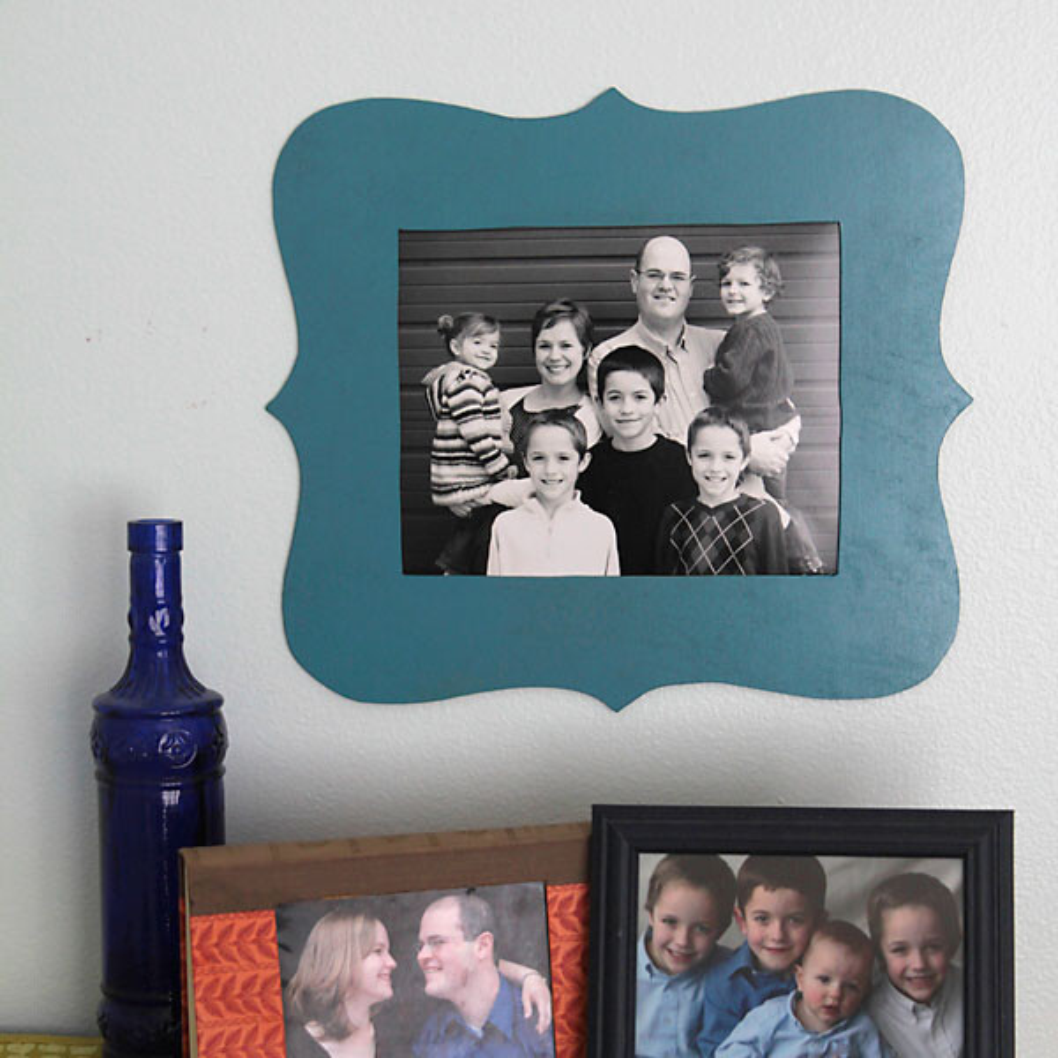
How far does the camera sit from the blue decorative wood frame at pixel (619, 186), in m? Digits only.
1.020
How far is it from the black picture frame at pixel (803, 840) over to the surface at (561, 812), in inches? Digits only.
7.1
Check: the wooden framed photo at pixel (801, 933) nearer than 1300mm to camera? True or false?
True.
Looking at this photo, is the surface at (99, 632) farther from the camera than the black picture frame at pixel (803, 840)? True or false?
True.
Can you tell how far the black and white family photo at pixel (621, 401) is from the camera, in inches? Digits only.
40.4
